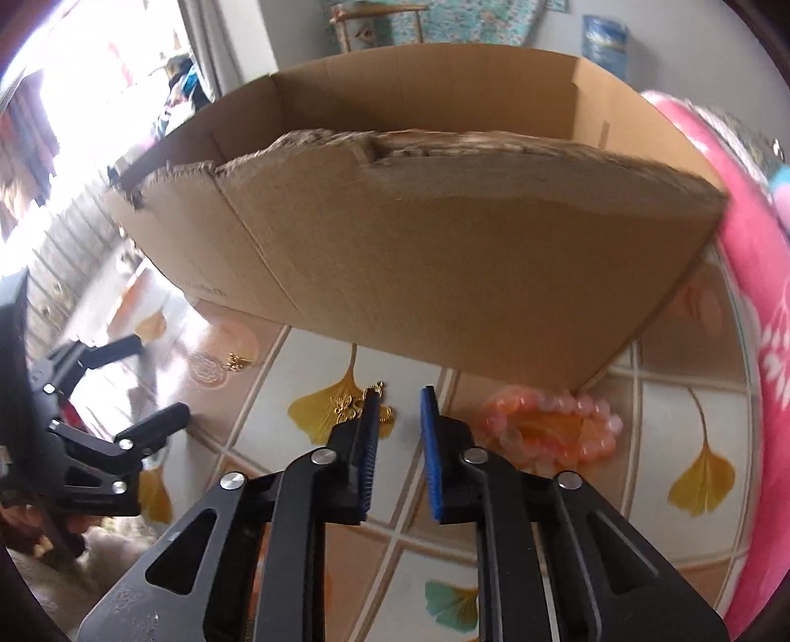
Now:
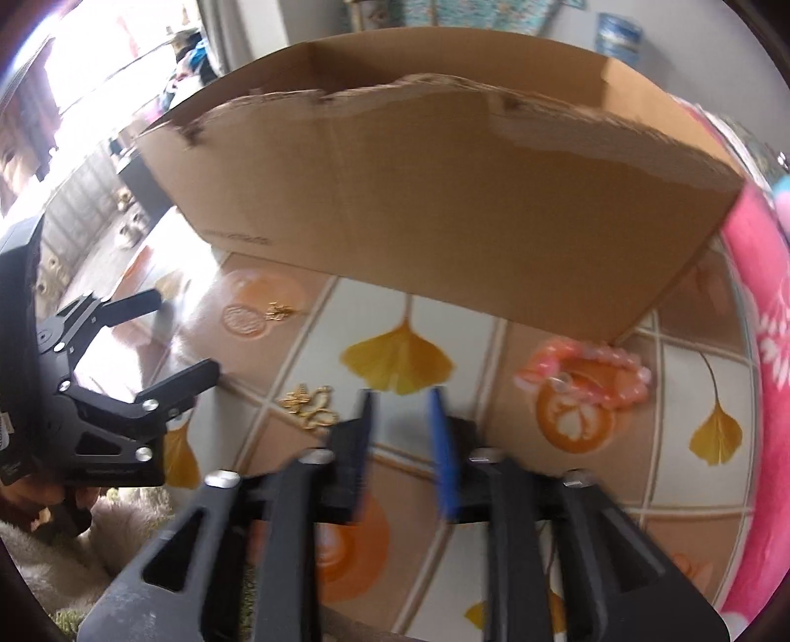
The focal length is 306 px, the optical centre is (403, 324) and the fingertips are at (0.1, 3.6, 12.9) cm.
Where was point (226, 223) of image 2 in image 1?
[186, 274]
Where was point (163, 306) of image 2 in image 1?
[142, 351]
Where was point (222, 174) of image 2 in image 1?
[168, 234]
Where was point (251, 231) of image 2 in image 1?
[207, 283]
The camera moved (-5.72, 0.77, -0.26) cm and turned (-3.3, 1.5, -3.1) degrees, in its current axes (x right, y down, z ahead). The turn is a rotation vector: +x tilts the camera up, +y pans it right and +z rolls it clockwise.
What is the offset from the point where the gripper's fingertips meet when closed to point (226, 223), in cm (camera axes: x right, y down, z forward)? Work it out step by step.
Match in image 1: (186, 274)
Lens distortion: too large to triangulate
Estimated depth ≈ 17.2 cm
Right of the camera ≈ -11.9 cm
Down from the camera ≈ -6.8 cm
From the fingertips = (right, down, depth) - fingertips = (-11.9, -6.8, 17.2) - (0.1, 3.6, 12.9) = (-12.0, -10.4, 4.3) cm
Between the fingers? no
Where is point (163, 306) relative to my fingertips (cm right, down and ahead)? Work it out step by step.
Match in image 1: (142, 351)
Lens distortion: too large to triangulate
Estimated depth ≈ 19.6 cm
Right of the camera ≈ -20.0 cm
Down from the camera ≈ -1.5 cm
From the fingertips = (right, down, depth) - fingertips = (-20.0, -1.5, 19.6) - (0.1, 3.6, 12.9) = (-20.1, -5.1, 6.7) cm
Between the fingers? no
